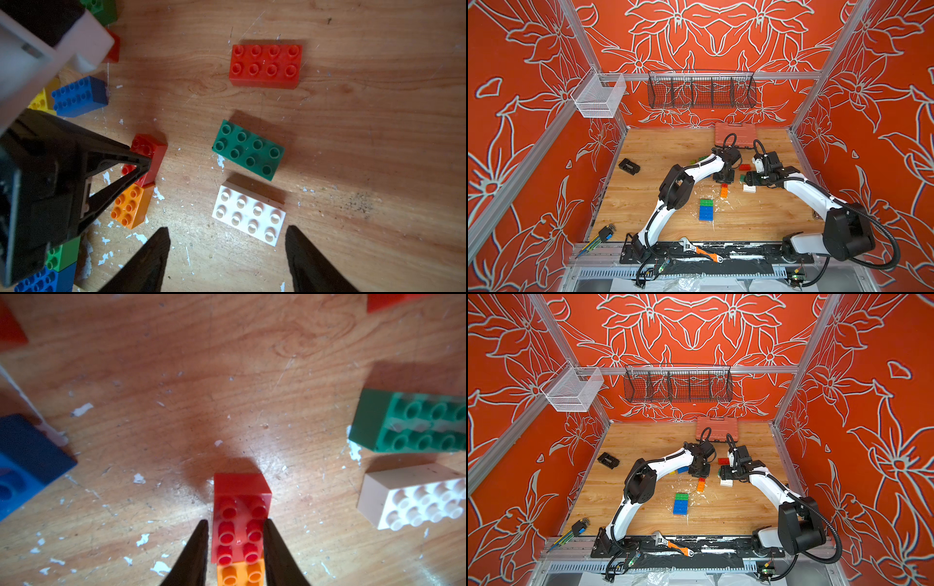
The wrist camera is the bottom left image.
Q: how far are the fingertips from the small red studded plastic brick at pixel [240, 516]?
approximately 0.4 inches
